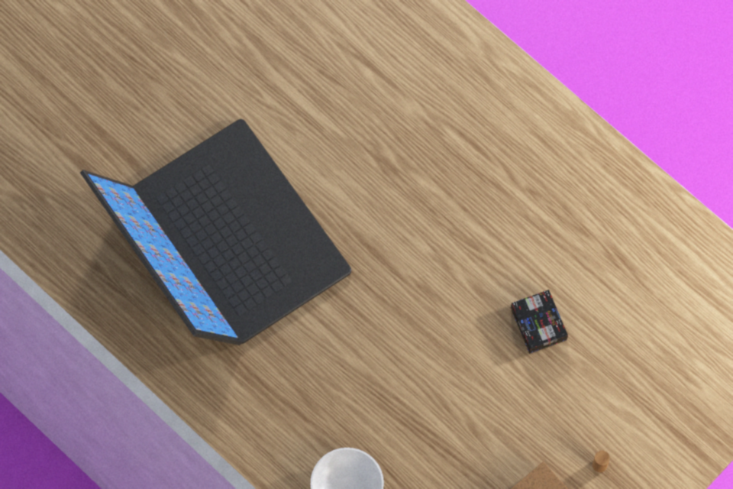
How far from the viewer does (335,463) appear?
4.537 m

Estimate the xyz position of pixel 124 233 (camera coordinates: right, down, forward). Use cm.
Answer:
(-40.3, -1.8, 446.3)

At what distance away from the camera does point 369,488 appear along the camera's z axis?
14.855 feet

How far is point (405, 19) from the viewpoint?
4.822 meters

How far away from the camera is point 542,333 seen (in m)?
4.596

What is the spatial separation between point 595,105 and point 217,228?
107.6 cm

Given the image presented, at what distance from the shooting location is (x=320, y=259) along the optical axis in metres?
4.657

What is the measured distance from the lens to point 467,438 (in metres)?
4.565

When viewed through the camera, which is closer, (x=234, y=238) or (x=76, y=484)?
(x=234, y=238)

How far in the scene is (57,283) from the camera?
4.651m

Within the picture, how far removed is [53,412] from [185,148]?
550mm

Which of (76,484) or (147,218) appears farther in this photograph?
(76,484)

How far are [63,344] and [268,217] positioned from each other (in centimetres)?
61.3

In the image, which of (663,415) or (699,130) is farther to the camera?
(699,130)

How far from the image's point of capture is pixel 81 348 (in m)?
4.088

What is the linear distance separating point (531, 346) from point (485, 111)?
45.2cm

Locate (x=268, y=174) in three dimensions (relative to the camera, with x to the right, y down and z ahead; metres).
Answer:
(-0.172, -0.123, 4.709)

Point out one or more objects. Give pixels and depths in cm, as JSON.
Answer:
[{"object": "laptop", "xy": [224, 236], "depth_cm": 466.9}, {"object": "cylinder", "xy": [601, 461], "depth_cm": 450.4}]
